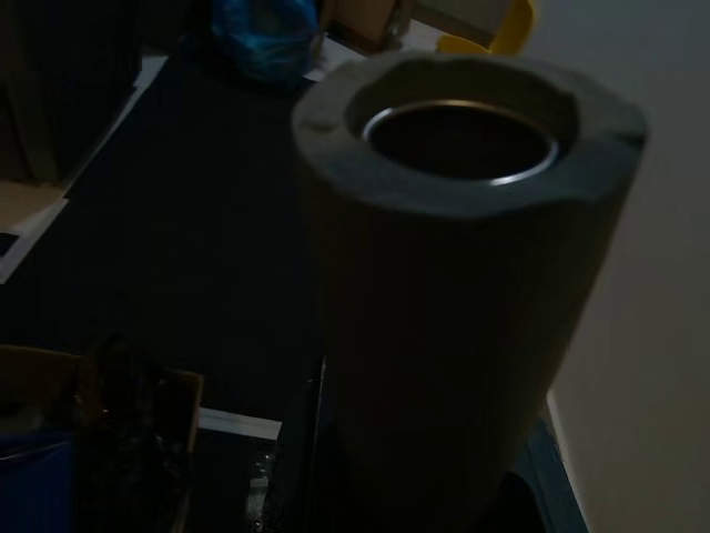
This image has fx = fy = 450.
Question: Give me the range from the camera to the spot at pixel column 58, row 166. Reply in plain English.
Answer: In camera coordinates, the spot at pixel column 58, row 166 has a depth of 931 mm.

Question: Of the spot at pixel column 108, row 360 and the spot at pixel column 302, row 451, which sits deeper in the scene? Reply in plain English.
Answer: Of the pair the spot at pixel column 108, row 360 and the spot at pixel column 302, row 451, the one farther out is the spot at pixel column 108, row 360.

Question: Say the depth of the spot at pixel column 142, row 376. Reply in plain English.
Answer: The z-distance from the camera to the spot at pixel column 142, row 376 is 547 mm.

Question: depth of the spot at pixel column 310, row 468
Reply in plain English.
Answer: Measured from the camera, the spot at pixel column 310, row 468 is 68 mm away.

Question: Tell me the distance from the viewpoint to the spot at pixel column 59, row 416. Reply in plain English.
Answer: The distance between the lens and the spot at pixel column 59, row 416 is 599 mm.

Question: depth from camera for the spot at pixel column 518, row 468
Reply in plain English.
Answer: Looking through the camera, the spot at pixel column 518, row 468 is about 66 mm away.

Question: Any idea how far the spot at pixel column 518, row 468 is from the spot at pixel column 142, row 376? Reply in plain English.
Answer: The real-world distance between the spot at pixel column 518, row 468 and the spot at pixel column 142, row 376 is approximately 567 mm.

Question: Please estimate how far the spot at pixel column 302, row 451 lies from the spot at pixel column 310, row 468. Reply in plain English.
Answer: Measured in 3D, the distance from the spot at pixel column 302, row 451 to the spot at pixel column 310, row 468 is 3 mm.

